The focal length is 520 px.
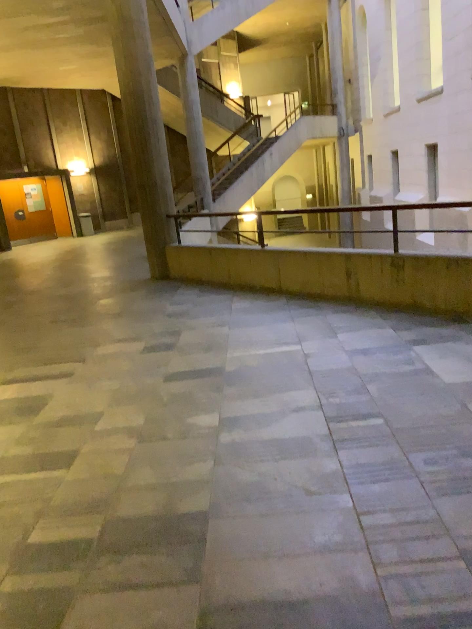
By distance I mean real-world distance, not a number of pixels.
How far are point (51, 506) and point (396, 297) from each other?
11.6ft

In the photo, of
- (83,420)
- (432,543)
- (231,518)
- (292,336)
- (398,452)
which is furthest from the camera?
(292,336)

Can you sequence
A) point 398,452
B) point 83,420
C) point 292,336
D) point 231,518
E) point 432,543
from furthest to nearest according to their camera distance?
point 292,336
point 83,420
point 398,452
point 231,518
point 432,543

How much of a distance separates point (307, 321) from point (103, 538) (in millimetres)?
2915

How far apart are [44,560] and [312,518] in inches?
41.6

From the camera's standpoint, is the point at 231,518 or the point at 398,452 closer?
the point at 231,518

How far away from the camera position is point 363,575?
1764mm

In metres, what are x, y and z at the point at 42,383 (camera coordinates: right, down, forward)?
(-1.47, 0.58, 3.98)

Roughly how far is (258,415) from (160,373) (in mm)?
1120

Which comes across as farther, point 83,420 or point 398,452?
point 83,420

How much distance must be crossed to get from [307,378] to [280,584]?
70.3 inches

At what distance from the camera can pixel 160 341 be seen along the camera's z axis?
4660 mm

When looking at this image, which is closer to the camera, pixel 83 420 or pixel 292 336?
pixel 83 420

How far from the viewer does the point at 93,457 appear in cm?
277

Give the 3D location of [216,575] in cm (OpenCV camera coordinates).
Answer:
(-7, 95, 185)

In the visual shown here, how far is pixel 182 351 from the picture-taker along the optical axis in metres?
4.32

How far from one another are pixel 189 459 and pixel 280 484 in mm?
528

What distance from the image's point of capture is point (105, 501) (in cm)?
236

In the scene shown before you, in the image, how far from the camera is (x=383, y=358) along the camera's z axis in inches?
143

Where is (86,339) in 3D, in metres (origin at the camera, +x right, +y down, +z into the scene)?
(-1.43, 0.30, 5.00)

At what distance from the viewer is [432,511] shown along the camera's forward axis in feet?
6.69

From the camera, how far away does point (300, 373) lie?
11.7ft

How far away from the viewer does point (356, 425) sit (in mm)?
2779
